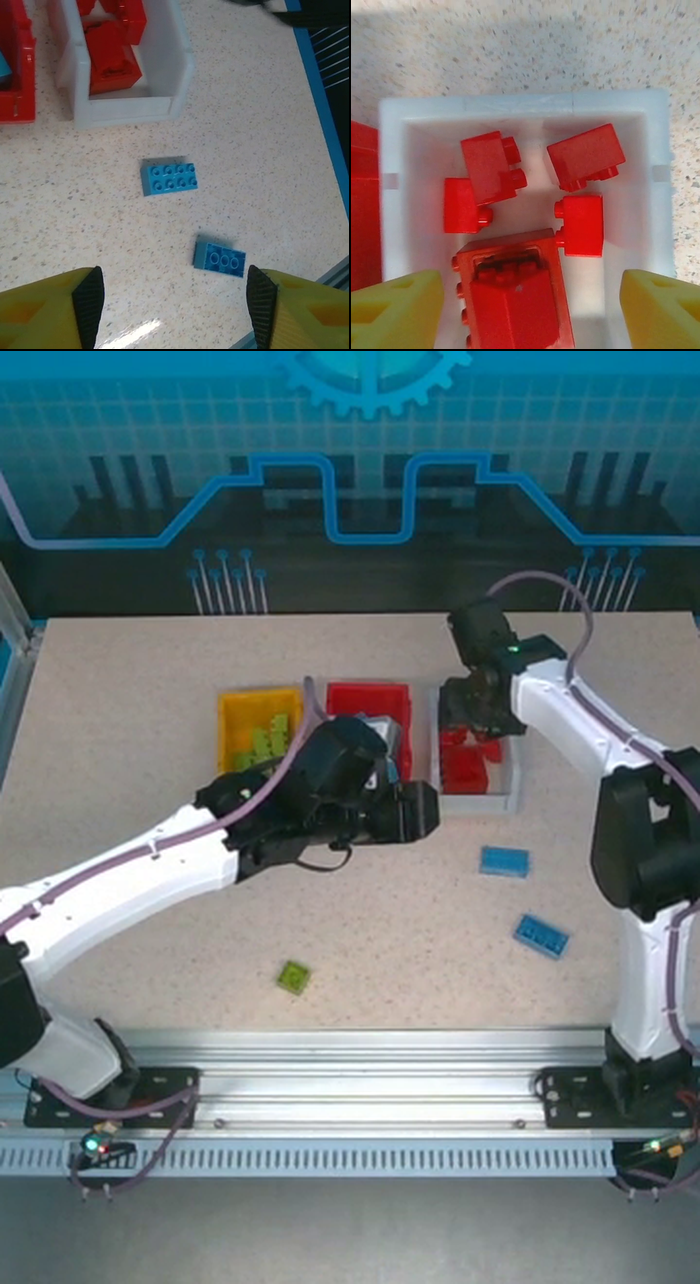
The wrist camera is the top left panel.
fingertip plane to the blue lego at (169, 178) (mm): 221
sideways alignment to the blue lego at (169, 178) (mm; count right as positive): -8
